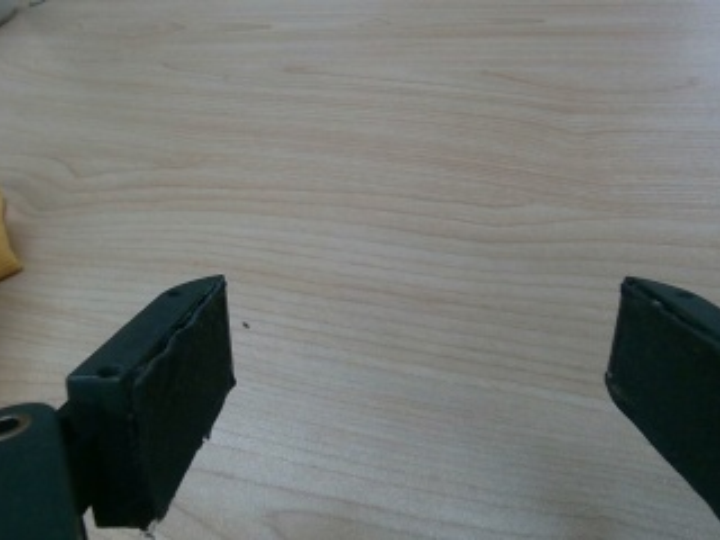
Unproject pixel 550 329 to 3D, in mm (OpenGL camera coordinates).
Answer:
(59, -19, -150)

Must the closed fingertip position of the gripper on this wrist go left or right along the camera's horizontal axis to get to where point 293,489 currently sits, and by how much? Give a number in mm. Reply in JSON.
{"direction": "left", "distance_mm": 31}

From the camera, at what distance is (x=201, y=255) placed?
20.0cm

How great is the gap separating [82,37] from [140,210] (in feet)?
0.780

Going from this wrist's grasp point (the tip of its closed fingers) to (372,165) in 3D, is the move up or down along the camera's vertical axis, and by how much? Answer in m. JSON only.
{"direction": "up", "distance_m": 0.053}

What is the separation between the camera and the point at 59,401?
16.6cm

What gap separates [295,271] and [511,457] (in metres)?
0.099

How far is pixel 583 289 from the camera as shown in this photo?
0.515 ft

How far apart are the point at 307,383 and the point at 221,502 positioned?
0.040m

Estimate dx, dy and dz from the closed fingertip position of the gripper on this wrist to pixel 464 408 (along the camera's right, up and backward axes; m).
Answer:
(0.017, -0.033, -0.028)

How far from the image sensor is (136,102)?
294 millimetres

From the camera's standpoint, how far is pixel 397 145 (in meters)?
0.223

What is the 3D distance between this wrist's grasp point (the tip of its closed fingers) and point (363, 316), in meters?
0.056

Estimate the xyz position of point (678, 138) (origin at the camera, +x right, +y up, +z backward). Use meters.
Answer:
(0.129, 0.054, -0.193)

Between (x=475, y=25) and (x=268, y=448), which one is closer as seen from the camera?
(x=268, y=448)

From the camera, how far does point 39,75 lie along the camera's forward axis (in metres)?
0.345

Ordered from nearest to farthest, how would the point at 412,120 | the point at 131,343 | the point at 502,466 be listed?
1. the point at 131,343
2. the point at 502,466
3. the point at 412,120

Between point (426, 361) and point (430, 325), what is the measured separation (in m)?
0.013

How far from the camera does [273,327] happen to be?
0.560 ft

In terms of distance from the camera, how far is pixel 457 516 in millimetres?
123

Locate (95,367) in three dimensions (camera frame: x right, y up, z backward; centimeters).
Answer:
(-3.5, -1.3, -6.5)

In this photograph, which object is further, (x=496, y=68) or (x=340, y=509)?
(x=496, y=68)

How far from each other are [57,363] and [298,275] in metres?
0.091

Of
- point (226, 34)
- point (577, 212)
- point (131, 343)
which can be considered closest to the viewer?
point (131, 343)

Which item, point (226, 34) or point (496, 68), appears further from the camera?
point (226, 34)

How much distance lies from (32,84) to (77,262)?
0.664ft

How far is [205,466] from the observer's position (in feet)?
0.471
